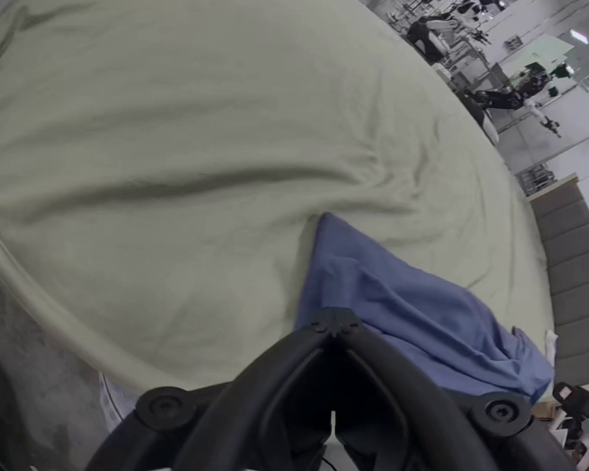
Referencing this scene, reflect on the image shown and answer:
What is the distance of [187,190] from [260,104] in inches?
4.56

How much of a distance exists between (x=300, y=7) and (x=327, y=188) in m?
0.425

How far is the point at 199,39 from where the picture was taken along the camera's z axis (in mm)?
200

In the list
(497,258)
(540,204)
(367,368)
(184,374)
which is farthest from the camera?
(540,204)

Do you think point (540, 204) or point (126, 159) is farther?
point (540, 204)

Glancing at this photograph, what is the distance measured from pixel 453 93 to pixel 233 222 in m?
1.077

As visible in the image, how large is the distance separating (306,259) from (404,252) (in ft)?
0.409

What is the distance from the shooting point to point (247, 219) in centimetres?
17.7

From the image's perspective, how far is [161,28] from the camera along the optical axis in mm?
177

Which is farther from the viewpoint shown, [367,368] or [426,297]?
[426,297]

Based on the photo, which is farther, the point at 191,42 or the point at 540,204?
the point at 540,204

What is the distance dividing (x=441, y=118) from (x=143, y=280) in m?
0.681

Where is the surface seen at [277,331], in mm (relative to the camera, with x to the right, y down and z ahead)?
(-13, 66, 162)

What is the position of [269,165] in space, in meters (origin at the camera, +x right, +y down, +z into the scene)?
(-0.022, -0.058, 0.198)

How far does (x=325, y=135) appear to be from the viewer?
0.244 m

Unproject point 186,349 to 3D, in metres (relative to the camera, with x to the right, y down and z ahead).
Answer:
(-0.067, 0.069, 0.131)

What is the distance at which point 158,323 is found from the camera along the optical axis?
0.128m

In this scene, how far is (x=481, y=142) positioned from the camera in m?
0.697

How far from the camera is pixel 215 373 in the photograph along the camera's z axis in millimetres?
134

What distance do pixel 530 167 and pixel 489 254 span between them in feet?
9.397

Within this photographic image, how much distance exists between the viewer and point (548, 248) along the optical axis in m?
0.794

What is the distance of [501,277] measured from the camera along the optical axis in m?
0.385

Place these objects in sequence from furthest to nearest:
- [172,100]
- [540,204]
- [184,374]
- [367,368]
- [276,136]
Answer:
[540,204] → [276,136] → [172,100] → [184,374] → [367,368]
